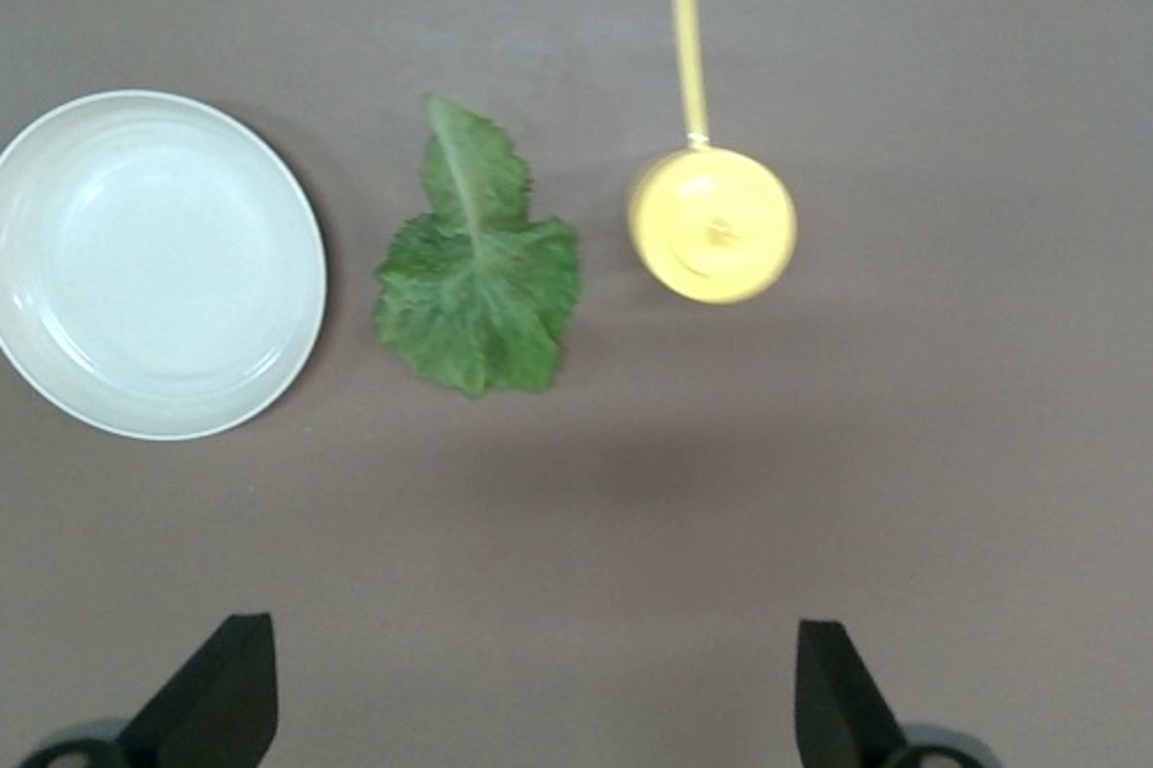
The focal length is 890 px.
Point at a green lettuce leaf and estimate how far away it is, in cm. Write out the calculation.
Position in the image: (475, 257)
Edge pixels: (449, 385), (517, 152)
Size in pixels = √((517 − 449)² + (385 − 152)²) = 243 px
Actual size ≈ 14.3 cm
Distance = focal length × actual size ÷ size in pixels = 890 × 14.3 ÷ 243 = 52.4 cm
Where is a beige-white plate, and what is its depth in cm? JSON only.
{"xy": [147, 262], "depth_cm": 51.3}
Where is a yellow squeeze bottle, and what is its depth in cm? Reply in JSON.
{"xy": [714, 221], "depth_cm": 37.2}
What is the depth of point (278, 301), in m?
0.516
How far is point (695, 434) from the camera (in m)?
0.542
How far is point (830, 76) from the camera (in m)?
0.504
